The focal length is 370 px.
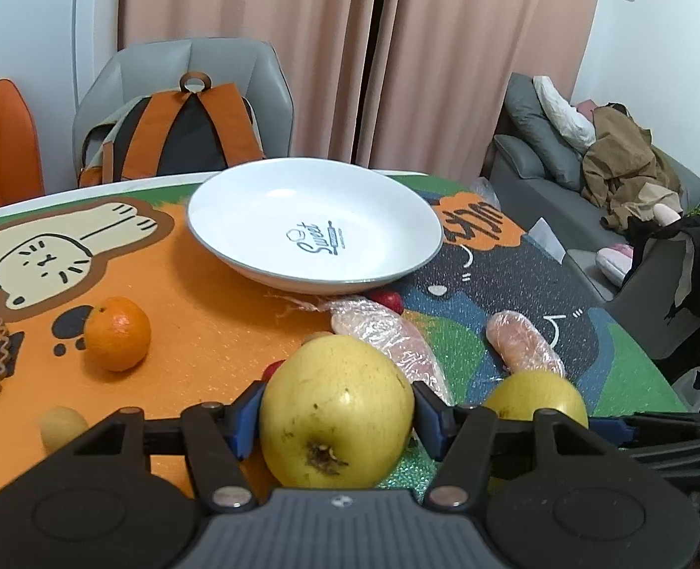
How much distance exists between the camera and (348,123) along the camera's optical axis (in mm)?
1474

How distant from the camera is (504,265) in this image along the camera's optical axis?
34.4 centimetres

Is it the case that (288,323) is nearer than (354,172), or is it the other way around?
(288,323)

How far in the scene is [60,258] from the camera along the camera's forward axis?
250 millimetres

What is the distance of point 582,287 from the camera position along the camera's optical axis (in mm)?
341

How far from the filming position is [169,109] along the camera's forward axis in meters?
0.58

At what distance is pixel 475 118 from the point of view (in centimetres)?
171.5

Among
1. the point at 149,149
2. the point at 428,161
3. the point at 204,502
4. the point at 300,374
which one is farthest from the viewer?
the point at 428,161

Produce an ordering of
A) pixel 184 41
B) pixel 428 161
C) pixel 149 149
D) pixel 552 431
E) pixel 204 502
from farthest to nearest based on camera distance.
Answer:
pixel 428 161
pixel 184 41
pixel 149 149
pixel 552 431
pixel 204 502

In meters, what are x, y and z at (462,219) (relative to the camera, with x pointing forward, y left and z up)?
(0.406, -0.129, 0.075)

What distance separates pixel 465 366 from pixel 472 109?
180.6 cm

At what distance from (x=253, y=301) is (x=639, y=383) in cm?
32.7

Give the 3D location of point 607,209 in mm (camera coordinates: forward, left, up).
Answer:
(1535, -1320, 395)

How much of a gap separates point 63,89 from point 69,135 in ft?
0.43

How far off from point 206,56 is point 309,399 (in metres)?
0.81

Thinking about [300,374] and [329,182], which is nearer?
[300,374]

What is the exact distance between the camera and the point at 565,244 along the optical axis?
147.4cm

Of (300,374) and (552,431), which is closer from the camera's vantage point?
(552,431)

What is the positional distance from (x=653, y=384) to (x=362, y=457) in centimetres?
30.4

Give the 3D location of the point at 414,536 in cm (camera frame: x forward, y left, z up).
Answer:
(4.8, -1.1, -4.0)

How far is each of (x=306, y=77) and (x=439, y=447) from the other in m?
1.52

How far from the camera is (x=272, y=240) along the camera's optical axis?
0.979ft

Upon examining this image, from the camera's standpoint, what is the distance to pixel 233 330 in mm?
225
